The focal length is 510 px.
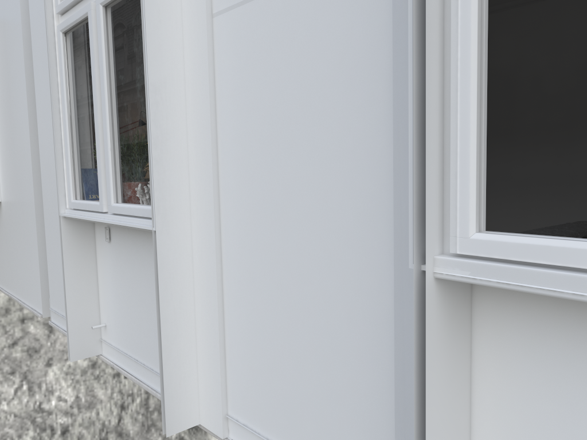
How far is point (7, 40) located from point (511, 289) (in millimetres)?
4097

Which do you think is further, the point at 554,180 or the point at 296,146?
the point at 554,180

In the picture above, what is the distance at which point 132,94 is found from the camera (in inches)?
80.3

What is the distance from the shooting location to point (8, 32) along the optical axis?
3.75 m

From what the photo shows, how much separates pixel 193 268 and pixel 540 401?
1302mm

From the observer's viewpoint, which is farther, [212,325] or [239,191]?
[212,325]

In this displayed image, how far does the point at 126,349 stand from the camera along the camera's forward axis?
2.58m

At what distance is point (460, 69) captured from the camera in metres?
0.95

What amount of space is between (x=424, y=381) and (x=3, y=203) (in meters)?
4.26

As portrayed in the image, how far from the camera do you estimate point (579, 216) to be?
533 cm

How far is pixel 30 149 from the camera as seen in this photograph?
3575mm

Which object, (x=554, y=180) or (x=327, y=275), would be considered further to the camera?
(x=554, y=180)

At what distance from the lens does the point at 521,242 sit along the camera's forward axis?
89 centimetres

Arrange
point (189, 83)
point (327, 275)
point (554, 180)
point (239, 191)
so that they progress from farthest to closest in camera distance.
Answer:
point (554, 180) → point (189, 83) → point (239, 191) → point (327, 275)

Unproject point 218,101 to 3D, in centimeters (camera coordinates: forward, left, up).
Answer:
(179, 27, 41)

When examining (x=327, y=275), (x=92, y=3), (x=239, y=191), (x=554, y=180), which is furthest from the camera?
(x=554, y=180)

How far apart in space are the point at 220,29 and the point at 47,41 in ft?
4.34

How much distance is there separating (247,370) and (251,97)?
939 millimetres

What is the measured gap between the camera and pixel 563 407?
99 centimetres

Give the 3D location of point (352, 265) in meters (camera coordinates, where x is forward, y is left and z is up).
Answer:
(1.38, -0.16, -0.13)

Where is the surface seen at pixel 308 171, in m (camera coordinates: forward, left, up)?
(1.48, -0.04, 0.14)

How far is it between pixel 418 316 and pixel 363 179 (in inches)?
16.7

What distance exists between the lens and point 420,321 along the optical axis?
104 centimetres
